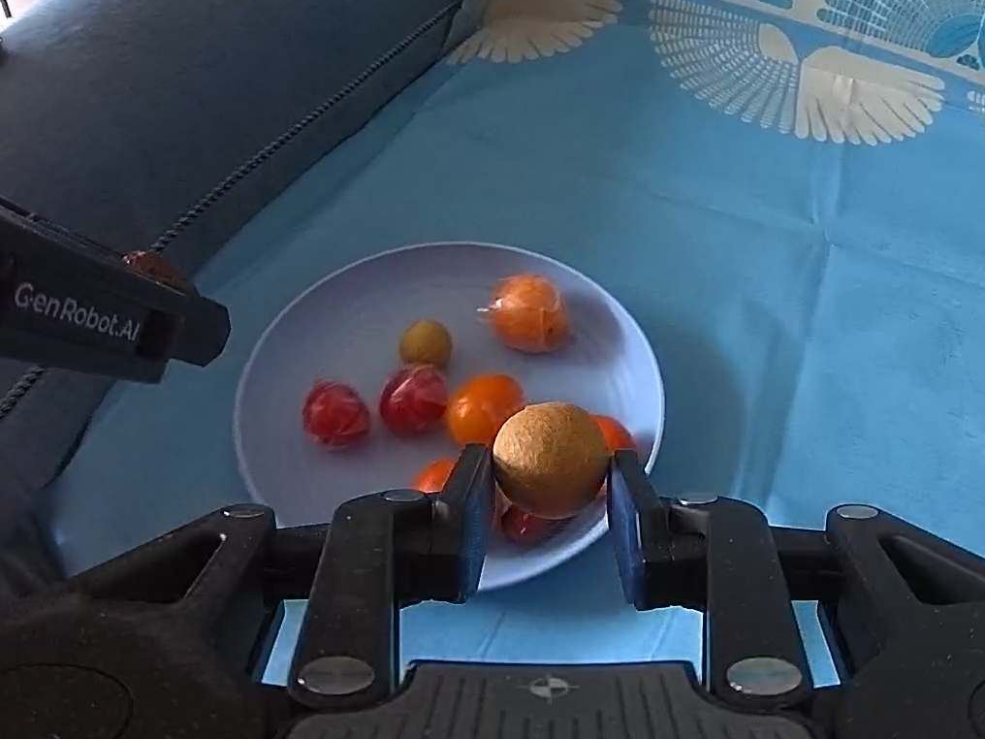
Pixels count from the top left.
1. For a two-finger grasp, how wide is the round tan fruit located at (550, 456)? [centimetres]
roughly 2.1cm
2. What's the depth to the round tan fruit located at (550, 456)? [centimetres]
roughly 13.0cm
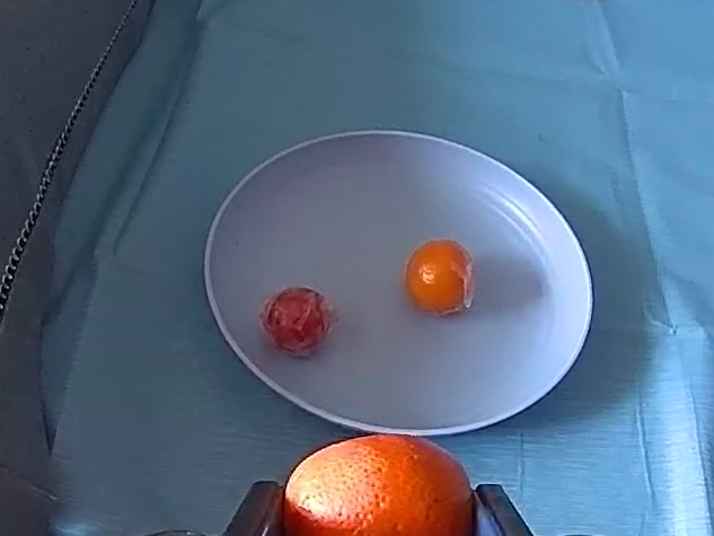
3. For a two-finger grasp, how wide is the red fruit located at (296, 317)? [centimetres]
roughly 3.4cm
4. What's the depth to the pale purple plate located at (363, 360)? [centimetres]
roughly 41.2cm
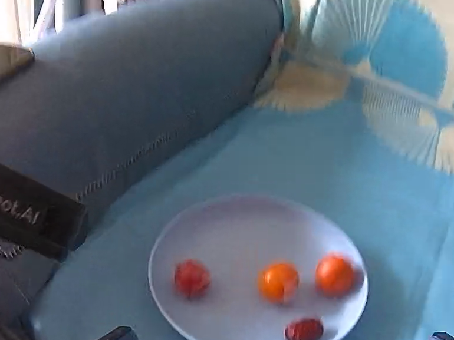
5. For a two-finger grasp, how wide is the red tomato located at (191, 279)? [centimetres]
roughly 3.3cm
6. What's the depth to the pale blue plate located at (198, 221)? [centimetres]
roughly 43.8cm
